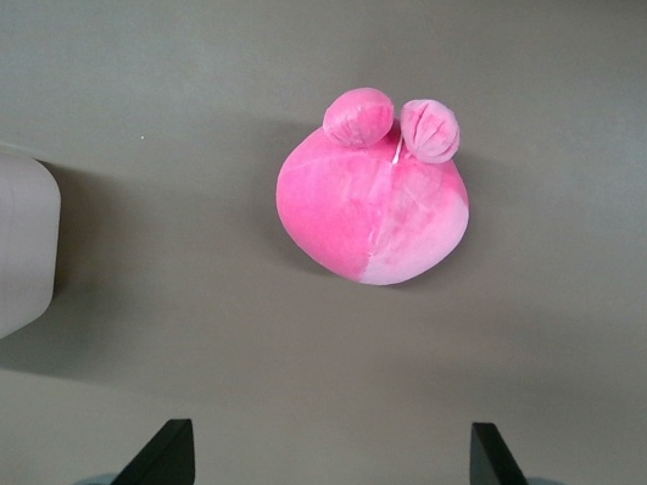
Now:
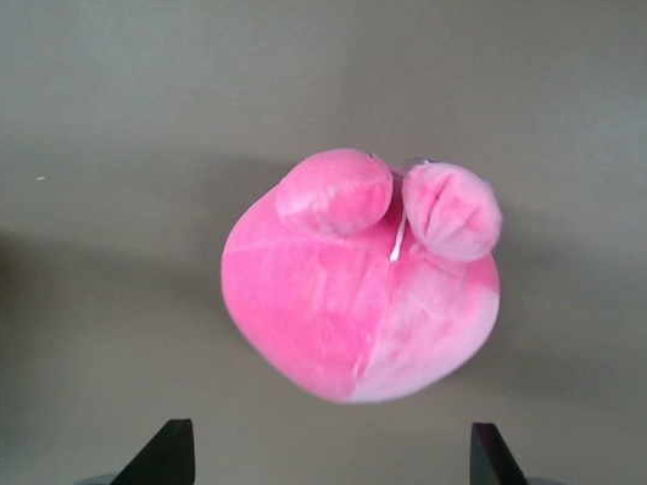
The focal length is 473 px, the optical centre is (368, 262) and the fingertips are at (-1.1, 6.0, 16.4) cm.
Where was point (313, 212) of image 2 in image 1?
[347, 121]
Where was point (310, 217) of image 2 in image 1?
[345, 126]
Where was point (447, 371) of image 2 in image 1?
[432, 256]
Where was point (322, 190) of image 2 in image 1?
[353, 107]
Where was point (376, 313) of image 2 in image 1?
[384, 196]
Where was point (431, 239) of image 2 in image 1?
[417, 143]
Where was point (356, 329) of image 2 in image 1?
[371, 209]
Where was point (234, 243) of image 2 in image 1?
[288, 166]
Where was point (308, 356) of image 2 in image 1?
[338, 233]
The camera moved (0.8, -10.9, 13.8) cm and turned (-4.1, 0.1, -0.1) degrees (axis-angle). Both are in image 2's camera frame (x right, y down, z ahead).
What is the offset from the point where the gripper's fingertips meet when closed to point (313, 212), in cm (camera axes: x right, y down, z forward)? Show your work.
Same point in image 1: (347, 121)
Lens distortion: small
Corrected for the turn = (347, 121) rotated by (4.1, -0.1, 0.1) degrees = (346, 83)
Parallax in y = 83 - 212 = -129 px
Pixels from centre = 83 - 262 = -179 px
Depth = (focal length · move down - pixels from centre · move ahead) / parallax = (473 · (-10.9) - (-179) · 13.8) / (-129) = (-5155.7 - (-2470.2)) / (-129) = -2685.5 / (-129) = 20.8 cm
Right of the camera = (x - centre x) · depth / focal length = (313 - 368) · 20.8 / 473 = -2.4 cm
Down from the camera = (y - centre y) · depth / focal length = (212 - 262) · 20.8 / 473 = -2.2 cm
Offset = (right, down, depth) - fingertips = (-2.4, -2.2, 20.8) - (-1.1, 6.0, 16.4) = (-1.3, -8.2, 4.4) cm
Would closing now pinch that exact spot? no
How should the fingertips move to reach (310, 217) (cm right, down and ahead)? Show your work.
Same point in image 1: (345, 126)
Lens distortion: small
Corrected for the turn = (345, 126) rotated by (4.1, -0.1, 0.1) degrees = (344, 88)
Parallax in y = 88 - 217 = -129 px
Pixels from centre = 88 - 262 = -174 px
Depth = (focal length · move down - pixels from centre · move ahead) / parallax = (473 · (-10.9) - (-174) · 13.8) / (-129) = (-5155.7 - (-2401.2)) / (-129) = -2754.5 / (-129) = 21.4 cm
Right of the camera = (x - centre x) · depth / focal length = (310 - 368) · 21.4 / 473 = -2.6 cm
Down from the camera = (y - centre y) · depth / focal length = (217 - 262) · 21.4 / 473 = -2.0 cm
Offset = (right, down, depth) - fingertips = (-2.6, -2.0, 21.4) - (-1.1, 6.0, 16.4) = (-1.5, -8.0, 5.0) cm
Would closing now pinch that exact spot? no
